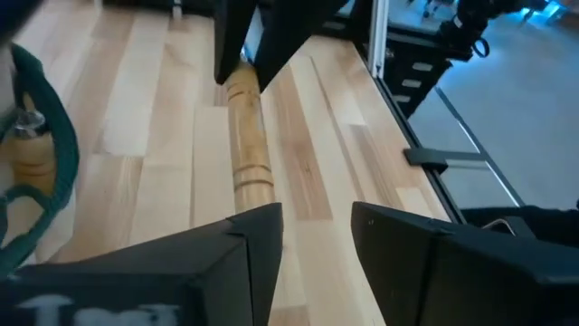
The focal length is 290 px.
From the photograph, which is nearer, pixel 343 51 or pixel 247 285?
pixel 247 285

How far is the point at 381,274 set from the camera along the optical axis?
0.255 feet

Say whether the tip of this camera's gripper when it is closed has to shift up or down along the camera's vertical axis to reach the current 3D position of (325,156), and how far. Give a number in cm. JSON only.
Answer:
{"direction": "up", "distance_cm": 3.0}

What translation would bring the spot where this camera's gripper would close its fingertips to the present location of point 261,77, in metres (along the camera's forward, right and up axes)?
(0.044, -0.026, 0.065)

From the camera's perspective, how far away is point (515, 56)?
3.240 m

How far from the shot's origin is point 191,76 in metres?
0.367

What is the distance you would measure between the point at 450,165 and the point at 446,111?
1.903 ft

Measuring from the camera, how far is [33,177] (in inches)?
5.82

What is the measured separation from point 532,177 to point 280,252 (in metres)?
2.388

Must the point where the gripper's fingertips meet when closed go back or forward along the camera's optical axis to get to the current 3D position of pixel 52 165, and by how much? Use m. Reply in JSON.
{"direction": "forward", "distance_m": 0.044}

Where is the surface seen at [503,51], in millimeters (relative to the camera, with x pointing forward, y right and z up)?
(3251, 2380, 1288)

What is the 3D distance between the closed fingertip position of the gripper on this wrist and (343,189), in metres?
0.207

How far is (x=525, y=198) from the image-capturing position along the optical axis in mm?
1739

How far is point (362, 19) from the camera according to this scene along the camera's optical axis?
510 mm

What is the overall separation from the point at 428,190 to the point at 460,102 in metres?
2.332

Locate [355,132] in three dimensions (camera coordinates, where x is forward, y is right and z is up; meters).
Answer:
(0.378, 0.083, 0.043)

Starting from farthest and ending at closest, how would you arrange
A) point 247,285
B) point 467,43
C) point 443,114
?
1. point 443,114
2. point 467,43
3. point 247,285

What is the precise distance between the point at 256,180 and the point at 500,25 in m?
4.963

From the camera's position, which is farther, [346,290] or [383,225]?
[346,290]

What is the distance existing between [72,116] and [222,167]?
15.3cm

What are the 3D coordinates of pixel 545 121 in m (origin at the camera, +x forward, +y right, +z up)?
(2.434, 2.138, 0.371)

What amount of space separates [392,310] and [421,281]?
0.65 inches

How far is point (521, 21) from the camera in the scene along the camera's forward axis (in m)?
4.164

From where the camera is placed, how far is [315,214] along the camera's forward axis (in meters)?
0.283

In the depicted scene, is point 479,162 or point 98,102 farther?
point 479,162

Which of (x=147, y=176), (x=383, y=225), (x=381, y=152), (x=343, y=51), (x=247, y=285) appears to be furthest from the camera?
(x=343, y=51)

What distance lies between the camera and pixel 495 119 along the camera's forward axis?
225.4 centimetres
